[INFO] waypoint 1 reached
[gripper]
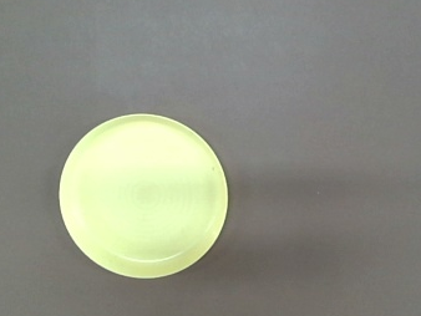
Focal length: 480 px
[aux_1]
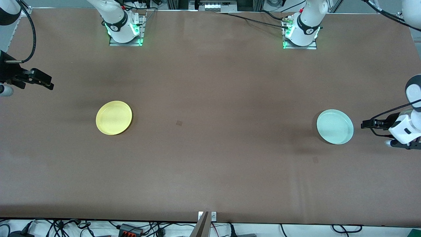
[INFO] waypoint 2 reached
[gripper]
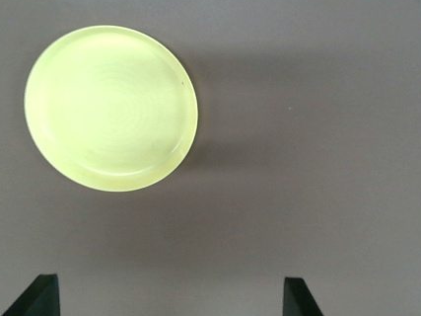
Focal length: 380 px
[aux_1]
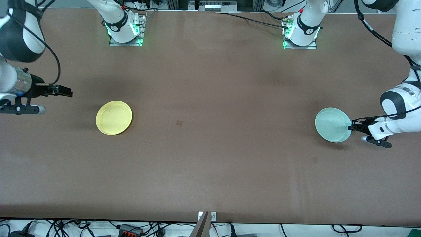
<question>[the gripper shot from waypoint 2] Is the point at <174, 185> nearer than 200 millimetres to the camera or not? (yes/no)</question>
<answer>no</answer>
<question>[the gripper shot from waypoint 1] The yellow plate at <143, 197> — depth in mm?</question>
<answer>The camera is 548 millimetres from the yellow plate at <143, 197>.</answer>
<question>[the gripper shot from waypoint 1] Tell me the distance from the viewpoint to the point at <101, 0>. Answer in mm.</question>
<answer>The point at <101, 0> sits about 526 millimetres away.</answer>
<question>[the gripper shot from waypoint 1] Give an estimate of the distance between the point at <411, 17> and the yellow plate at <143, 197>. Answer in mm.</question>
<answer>Looks like 355 millimetres.</answer>
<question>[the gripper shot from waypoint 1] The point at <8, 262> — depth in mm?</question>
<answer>Maybe 563 millimetres.</answer>
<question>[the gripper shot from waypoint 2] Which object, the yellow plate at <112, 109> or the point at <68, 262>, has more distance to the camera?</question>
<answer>The point at <68, 262> is further.</answer>
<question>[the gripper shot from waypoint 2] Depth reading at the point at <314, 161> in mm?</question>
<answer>Close to 455 millimetres.</answer>
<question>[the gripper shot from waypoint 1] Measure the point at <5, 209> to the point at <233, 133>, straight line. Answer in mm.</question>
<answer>My estimate is 274 millimetres.</answer>
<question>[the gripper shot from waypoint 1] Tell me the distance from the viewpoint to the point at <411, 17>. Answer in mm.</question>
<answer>That's 521 millimetres.</answer>
